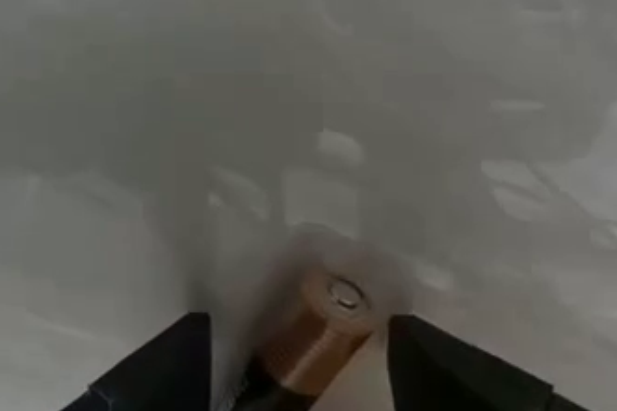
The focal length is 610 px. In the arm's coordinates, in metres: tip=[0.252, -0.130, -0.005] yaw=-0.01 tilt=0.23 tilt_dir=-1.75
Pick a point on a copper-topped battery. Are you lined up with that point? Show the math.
Copper-topped battery: pixel (277, 382)
Spot straight below the gripper: (298, 335)
Offset right in the picture: about -0.003 m
Offset up in the picture: about -0.003 m
Picture right, in the arm's axes = (cos(yaw), sin(yaw)) = (cos(-0.01), sin(-0.01)) = (1.000, -0.010)
Picture up, in the arm's axes = (-sin(yaw), cos(yaw)) = (0.010, 1.000)
Move = offset right * picture right + offset up * picture up = -0.003 * (1.000, -0.010) + (-0.003) * (0.010, 1.000) = (-0.003, -0.003) m
New position = tip + move = (0.252, -0.130) + (-0.003, -0.003) = (0.249, -0.133) m
Distance to move = sqrt((-0.003)^2 + (-0.003)^2) = 0.004 m
Lined up (within 0.02 m)? 0.004 < 0.02, so yes
